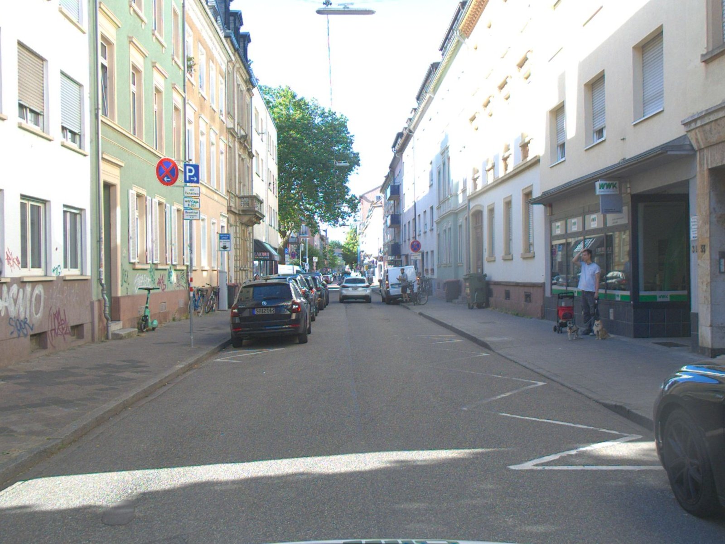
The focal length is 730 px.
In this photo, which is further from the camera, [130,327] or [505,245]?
[505,245]

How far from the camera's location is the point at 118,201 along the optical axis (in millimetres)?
18718

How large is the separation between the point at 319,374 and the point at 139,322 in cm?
1024

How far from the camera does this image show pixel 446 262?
40.9m

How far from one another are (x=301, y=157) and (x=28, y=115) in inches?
2588

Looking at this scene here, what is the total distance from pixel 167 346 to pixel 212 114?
18.1m

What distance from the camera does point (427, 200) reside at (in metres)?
49.8

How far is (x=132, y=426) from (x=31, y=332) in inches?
250

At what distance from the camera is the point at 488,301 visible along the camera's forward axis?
95.9 feet

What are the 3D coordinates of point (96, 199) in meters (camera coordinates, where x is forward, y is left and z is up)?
(17.07, 6.21, 1.61)

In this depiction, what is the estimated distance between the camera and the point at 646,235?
1717 cm

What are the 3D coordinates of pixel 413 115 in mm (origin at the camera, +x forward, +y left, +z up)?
(58570, -4122, 11919)

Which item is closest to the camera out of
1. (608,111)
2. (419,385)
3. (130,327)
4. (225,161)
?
(419,385)

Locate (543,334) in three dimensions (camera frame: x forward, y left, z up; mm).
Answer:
(17105, -4240, -1390)

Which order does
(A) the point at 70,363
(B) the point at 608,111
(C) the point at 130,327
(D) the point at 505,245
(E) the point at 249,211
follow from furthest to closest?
(E) the point at 249,211 → (D) the point at 505,245 → (C) the point at 130,327 → (B) the point at 608,111 → (A) the point at 70,363

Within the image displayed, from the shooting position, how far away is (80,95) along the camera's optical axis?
16.3 m

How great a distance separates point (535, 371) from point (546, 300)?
990 centimetres

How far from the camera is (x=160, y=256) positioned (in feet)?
76.9

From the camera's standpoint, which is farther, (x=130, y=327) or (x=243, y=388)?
(x=130, y=327)

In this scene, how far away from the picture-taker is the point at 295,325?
16.2 metres

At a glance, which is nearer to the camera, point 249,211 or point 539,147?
point 539,147

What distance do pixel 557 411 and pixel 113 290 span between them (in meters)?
13.5

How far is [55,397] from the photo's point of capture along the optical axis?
960 cm
